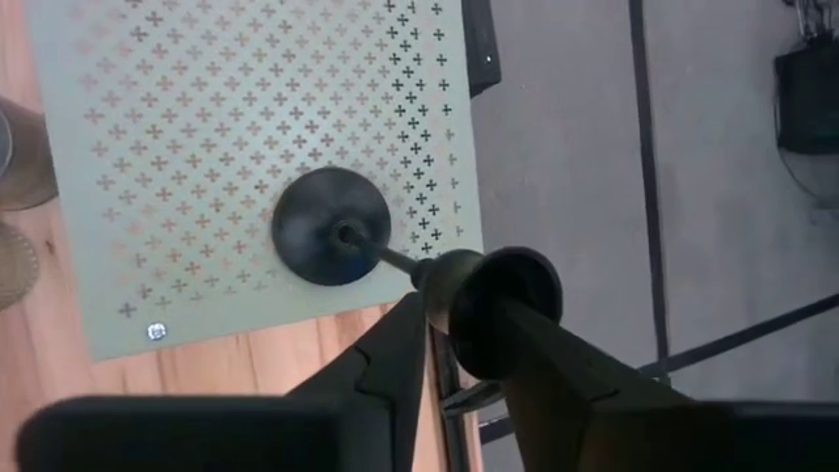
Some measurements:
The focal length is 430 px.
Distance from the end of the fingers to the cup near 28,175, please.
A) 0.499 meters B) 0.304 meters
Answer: B
